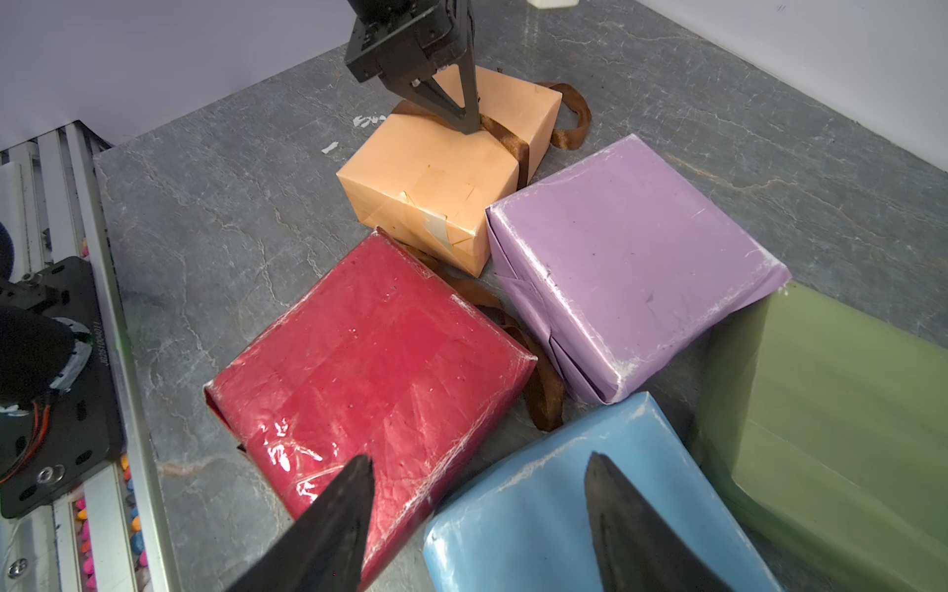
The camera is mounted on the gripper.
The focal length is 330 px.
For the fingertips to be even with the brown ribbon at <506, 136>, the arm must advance 9.3 inches.
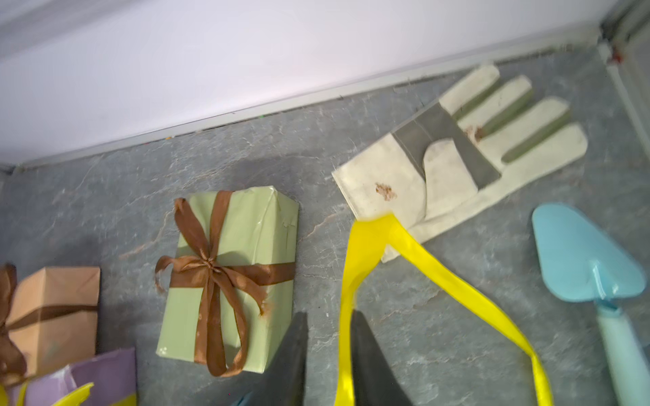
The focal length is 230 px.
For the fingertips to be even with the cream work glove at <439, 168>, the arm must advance 7.8 inches.
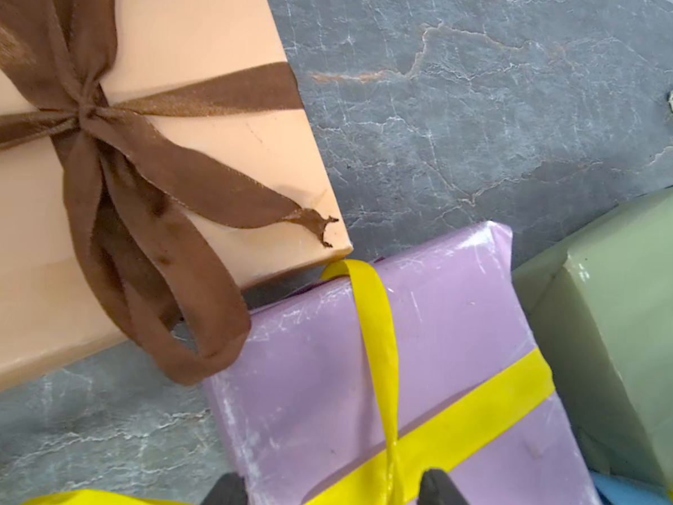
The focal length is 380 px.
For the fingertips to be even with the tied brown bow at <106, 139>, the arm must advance 2.5 inches.
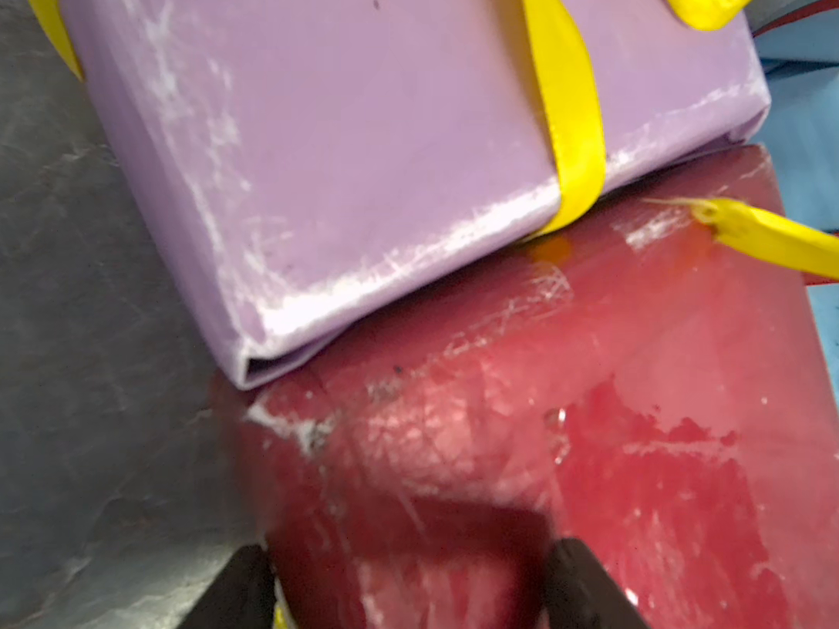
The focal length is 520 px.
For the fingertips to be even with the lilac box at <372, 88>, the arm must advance 1.0 inches.
